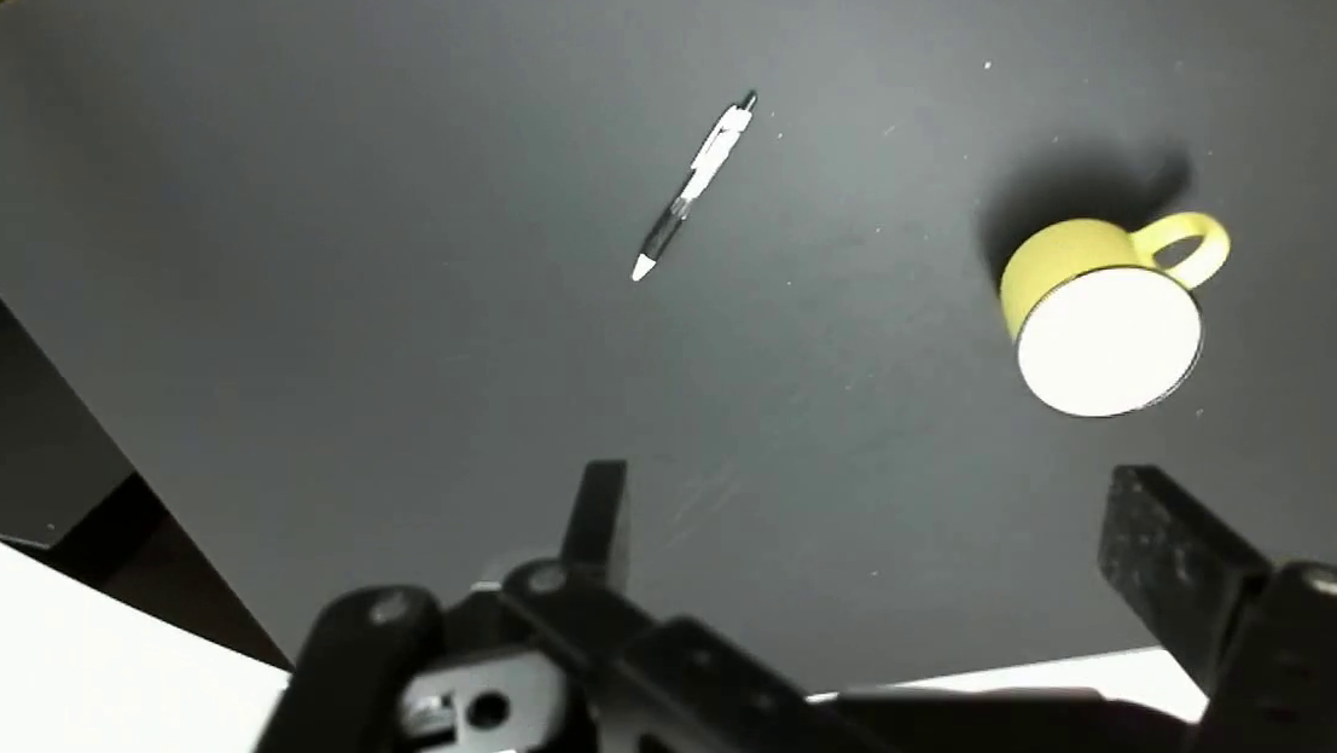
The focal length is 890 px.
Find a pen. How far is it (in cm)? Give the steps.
Position in the image: (731, 125)
Endpoints: (631, 280), (753, 90)
Apparent size = √((753 − 631)² + (280 − 90)²) = 226 px
Real size ≈ 14.2 cm
Distance = focal length × real size ÷ apparent size = 890 × 14.2 ÷ 226 = 55.9 cm
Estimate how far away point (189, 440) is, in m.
0.700
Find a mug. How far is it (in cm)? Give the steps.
Position in the image: (1102, 312)
Endpoints: (1112, 224), (1123, 412)
Apparent size = √((1123 − 1112)² + (412 − 224)²) = 188 px
Real size ≈ 10.7 cm
Distance = focal length × real size ÷ apparent size = 890 × 10.7 ÷ 188 = 50.7 cm
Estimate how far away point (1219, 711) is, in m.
0.084
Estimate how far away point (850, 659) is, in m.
0.752
